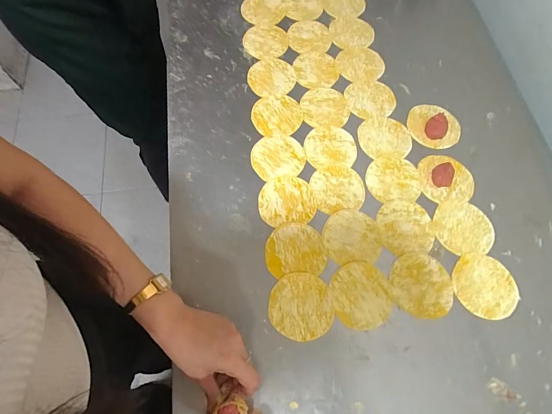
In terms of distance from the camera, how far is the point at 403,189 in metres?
0.511

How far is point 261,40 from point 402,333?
0.520 meters

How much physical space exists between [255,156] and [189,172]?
106 mm

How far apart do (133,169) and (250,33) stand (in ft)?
2.773

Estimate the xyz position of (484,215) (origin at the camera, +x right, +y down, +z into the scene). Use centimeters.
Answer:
(30.1, 1.0, 50.5)

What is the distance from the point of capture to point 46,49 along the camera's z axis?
58.8 cm

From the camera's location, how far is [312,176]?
509 mm

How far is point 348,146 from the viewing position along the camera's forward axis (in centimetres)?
53.3

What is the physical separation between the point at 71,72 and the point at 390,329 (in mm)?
724

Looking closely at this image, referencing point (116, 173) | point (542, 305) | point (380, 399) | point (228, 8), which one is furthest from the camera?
point (116, 173)

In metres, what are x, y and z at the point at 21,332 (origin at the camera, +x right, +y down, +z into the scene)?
(-0.129, 0.063, 0.165)

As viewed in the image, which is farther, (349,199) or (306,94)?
(306,94)

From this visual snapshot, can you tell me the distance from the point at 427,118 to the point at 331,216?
23.5cm

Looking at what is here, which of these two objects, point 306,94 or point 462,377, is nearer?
point 462,377

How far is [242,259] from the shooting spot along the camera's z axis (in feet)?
1.529

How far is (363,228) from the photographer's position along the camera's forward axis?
0.489 meters

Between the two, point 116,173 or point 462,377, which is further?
point 116,173

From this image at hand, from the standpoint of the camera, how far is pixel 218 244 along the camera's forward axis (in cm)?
47.2

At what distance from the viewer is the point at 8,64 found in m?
1.269

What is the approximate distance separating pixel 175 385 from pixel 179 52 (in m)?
0.522

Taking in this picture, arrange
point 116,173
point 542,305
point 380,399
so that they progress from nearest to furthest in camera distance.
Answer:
point 380,399
point 542,305
point 116,173

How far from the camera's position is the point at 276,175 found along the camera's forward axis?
51.0 centimetres

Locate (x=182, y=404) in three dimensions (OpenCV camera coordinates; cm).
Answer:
(-11.0, 22.9, 39.8)
